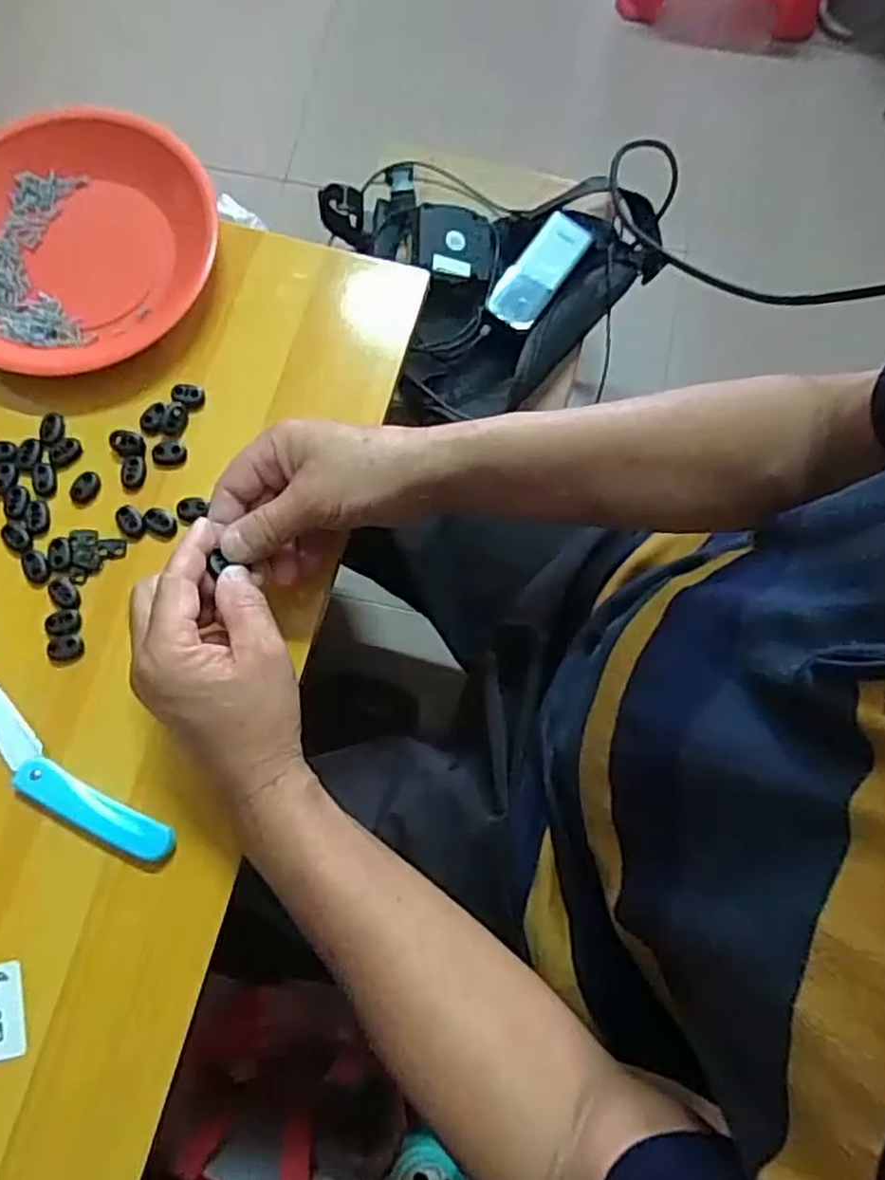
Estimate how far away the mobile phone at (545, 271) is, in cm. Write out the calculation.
Opposite edges: (575, 220), (501, 322)
Physical size across the view ≈ 12.8 cm
Size in pixels = √((575 - 501)² + (322 - 220)²) = 126 px
Focal length ≈ 750 px
Distance from the camera = focal length × physical size / size in pixels = 750 × 12.8 / 126 = 76.2 cm
